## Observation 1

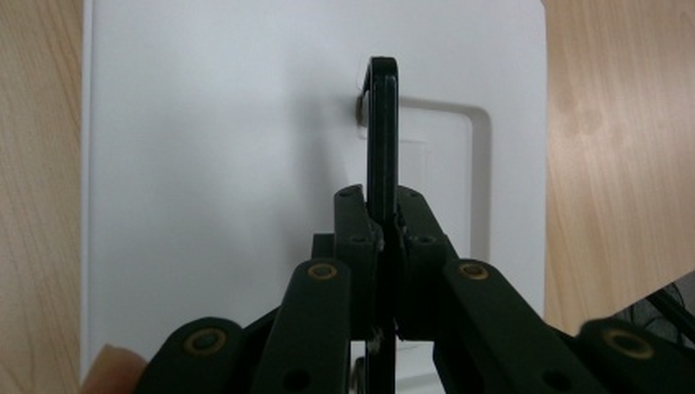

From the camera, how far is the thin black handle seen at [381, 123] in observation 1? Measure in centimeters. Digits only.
9.1
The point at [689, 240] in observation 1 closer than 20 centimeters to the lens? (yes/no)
No
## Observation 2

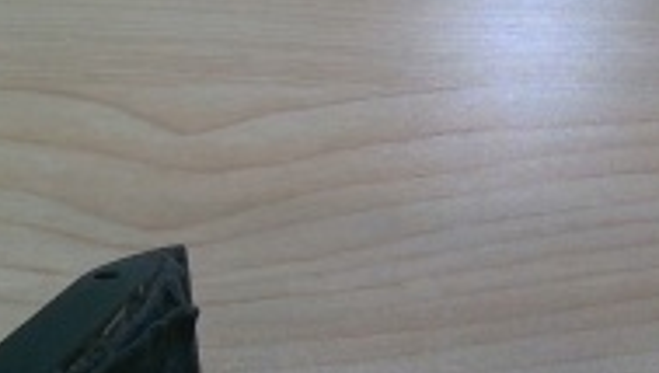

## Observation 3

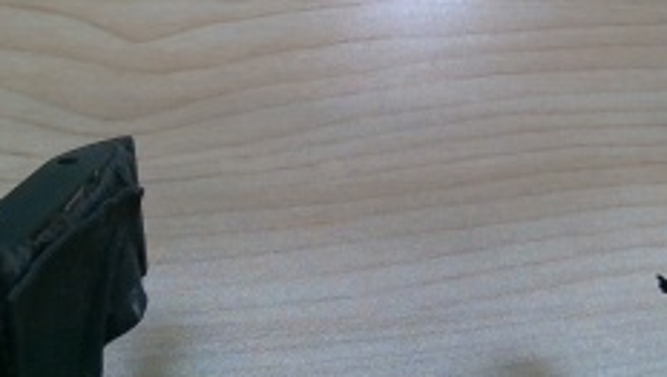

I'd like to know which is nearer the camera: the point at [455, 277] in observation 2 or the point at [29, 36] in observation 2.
point at [455, 277] in observation 2
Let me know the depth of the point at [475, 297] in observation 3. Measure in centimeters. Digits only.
12.1
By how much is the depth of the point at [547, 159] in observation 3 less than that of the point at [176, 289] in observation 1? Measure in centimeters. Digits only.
2.2
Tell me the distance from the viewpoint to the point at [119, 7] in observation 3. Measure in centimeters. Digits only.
15.6
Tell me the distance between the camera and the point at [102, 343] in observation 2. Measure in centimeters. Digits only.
7.3
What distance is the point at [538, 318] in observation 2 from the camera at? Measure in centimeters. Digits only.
12.8
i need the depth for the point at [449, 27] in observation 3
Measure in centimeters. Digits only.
16.4
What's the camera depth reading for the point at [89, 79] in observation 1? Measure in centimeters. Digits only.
14.8
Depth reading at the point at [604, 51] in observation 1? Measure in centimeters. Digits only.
24.6
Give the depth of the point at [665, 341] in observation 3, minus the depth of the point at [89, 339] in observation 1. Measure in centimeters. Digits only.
-3.2
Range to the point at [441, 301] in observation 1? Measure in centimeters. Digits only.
7.4
